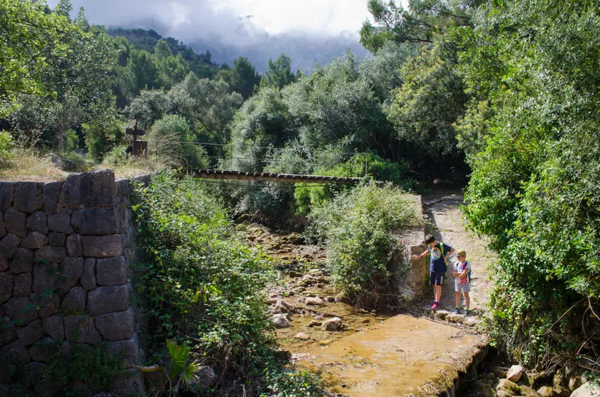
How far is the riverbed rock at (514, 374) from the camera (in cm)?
609.0
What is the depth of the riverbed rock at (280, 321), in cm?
838.3
